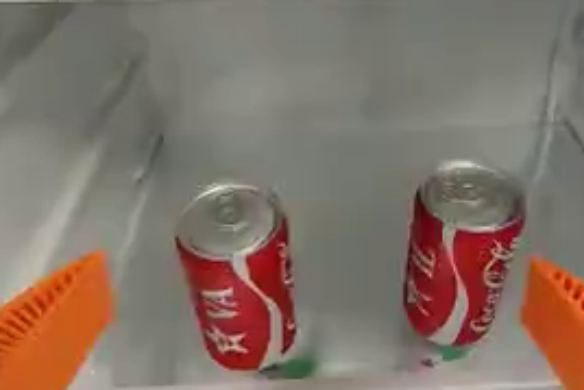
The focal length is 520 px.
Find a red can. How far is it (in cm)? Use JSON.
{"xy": [469, 208], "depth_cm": 26.4}
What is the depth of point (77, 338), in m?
0.15
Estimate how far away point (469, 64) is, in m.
0.49
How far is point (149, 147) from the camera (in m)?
0.45
